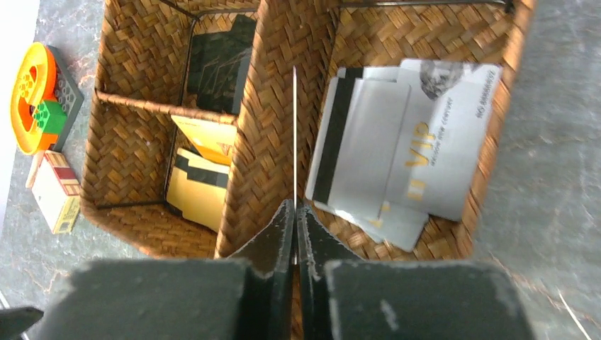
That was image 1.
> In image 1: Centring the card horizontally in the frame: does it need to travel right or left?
left
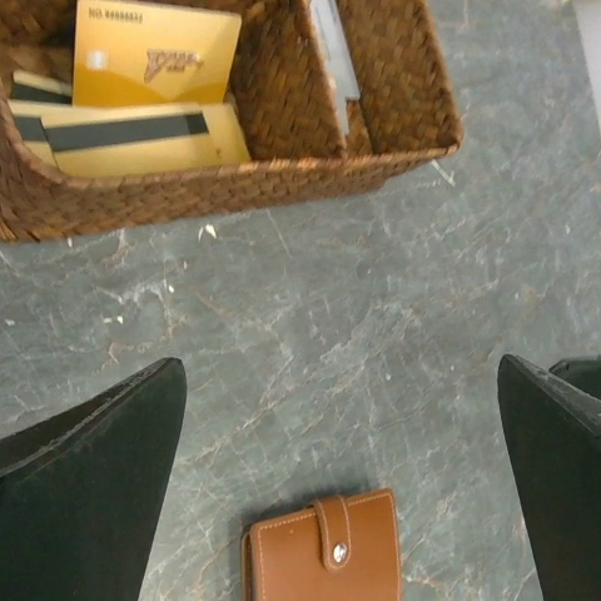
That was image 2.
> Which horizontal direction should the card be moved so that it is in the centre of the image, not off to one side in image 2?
right
